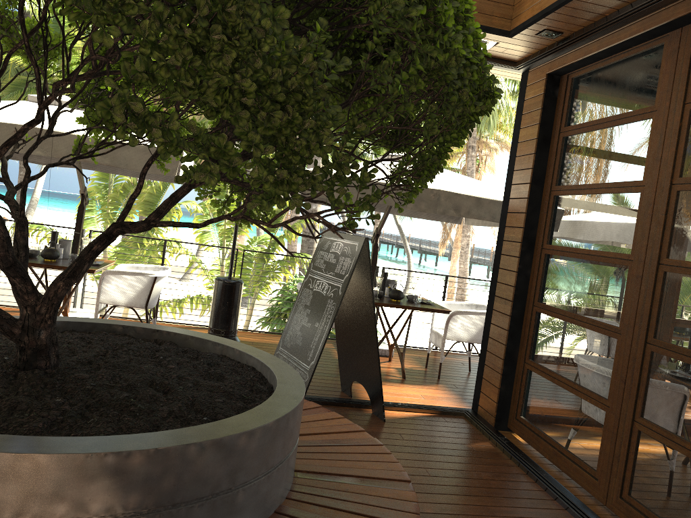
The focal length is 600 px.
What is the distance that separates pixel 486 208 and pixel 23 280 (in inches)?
161

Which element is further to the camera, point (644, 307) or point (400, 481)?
point (644, 307)

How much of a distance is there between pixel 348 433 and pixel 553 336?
2.20 meters

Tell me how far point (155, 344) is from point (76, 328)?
396 millimetres

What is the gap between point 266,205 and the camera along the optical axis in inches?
49.8

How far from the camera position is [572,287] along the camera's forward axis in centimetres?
419

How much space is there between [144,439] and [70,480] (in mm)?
195

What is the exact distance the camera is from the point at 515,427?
15.3 ft

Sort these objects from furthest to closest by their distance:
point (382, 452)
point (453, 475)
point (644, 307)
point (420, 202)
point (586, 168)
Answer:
point (420, 202), point (586, 168), point (453, 475), point (644, 307), point (382, 452)

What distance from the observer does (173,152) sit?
1059mm

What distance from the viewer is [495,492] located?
3.59m

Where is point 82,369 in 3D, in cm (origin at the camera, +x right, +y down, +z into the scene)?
(-90, 42, 205)

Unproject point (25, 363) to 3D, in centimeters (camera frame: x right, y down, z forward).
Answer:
(-106, 39, 198)

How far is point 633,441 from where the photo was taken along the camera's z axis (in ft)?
11.1

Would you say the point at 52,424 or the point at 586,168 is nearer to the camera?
the point at 52,424

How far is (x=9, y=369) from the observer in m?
1.98

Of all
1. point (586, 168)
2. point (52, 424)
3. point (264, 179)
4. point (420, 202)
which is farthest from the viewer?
point (420, 202)

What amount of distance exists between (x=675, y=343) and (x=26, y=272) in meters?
3.08

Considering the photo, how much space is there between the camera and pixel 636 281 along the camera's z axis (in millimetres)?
3513

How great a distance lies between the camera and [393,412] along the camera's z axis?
4.87m

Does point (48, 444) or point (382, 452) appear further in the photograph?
point (382, 452)

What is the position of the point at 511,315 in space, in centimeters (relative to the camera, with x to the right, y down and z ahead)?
(131, 54, 473)

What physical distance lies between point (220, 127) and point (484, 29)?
2830mm
